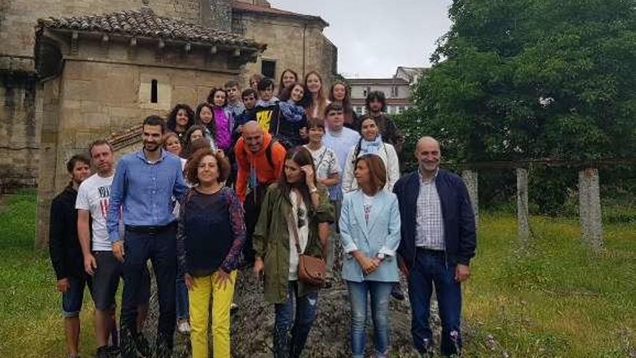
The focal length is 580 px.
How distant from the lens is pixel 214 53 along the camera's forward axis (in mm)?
12195

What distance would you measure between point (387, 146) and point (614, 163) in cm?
759

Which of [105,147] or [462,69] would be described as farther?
[462,69]

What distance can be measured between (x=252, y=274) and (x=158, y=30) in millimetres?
7591

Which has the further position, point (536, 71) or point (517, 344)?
point (536, 71)

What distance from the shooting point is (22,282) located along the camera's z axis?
9.78 meters

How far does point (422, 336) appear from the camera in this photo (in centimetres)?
503

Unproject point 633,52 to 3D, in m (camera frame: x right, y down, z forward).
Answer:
(10.50, -4.21, 19.16)

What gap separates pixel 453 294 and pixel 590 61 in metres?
17.4

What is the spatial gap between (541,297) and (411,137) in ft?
59.6

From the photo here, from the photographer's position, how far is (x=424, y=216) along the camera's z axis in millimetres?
5012

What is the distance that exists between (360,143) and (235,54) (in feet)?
22.6

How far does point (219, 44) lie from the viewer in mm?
11969

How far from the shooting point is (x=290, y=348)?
15.6 feet

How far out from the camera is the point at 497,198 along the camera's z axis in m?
24.5

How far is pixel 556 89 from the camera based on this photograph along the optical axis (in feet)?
67.5

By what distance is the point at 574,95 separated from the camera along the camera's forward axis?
20.4 meters

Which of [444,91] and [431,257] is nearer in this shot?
[431,257]

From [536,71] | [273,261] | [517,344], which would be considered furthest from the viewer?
[536,71]

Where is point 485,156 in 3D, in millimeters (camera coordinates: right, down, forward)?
(6771, -907, 23281)

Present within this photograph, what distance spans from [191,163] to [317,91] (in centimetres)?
282

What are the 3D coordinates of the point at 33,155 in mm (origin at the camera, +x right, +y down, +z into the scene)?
(-12613, -1058, 25516)

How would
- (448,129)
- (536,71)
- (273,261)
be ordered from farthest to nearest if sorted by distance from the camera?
(448,129)
(536,71)
(273,261)
